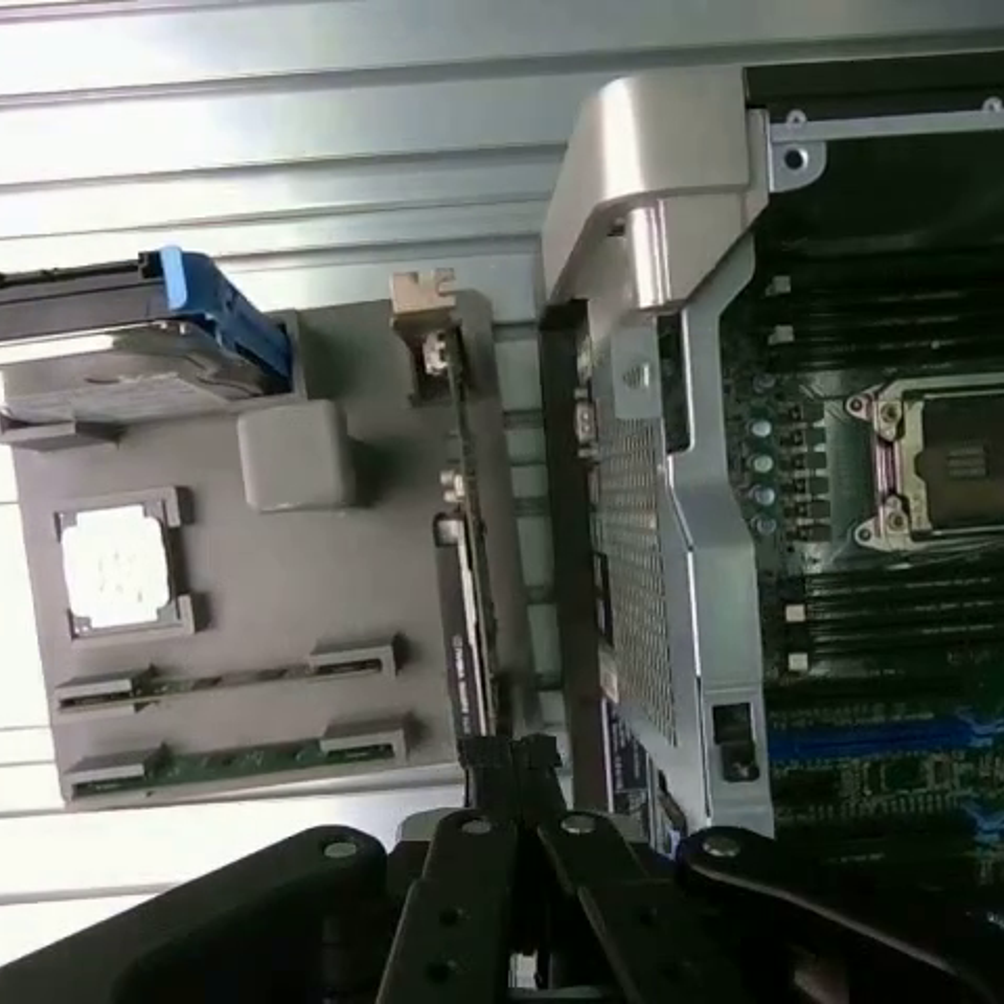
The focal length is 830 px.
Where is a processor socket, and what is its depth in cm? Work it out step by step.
Pixel: (967, 448)
Endpoints: (959, 375), (970, 542)
Size in the image = √((970 − 959)² + (542 − 375)²) = 167 px
Real size ≈ 7.3 cm
Depth = focal length × real size / size in the image = 830 × 7.3 / 167 = 36.3 cm
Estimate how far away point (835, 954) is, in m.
0.088
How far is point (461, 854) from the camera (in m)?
0.101
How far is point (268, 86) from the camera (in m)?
0.369
